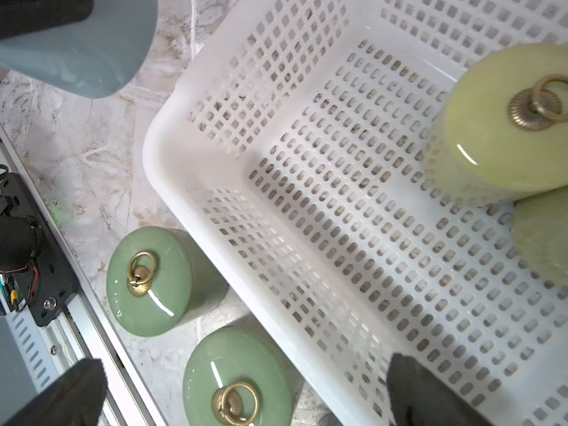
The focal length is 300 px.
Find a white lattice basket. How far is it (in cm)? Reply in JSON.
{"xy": [366, 270], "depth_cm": 26.2}
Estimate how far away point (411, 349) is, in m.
0.241
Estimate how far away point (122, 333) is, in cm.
33.6
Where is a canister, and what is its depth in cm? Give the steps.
Position in the image: (166, 283)
Opposite edges: (123, 238), (186, 320)
Span in the image = sqrt((186 - 123)^2 + (320 - 238)^2) = 103 px
True span ≈ 7.9 cm
Depth = focal length * true span / span in the image = 300 * 7.9 / 103 = 23.0 cm
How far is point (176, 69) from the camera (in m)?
0.367
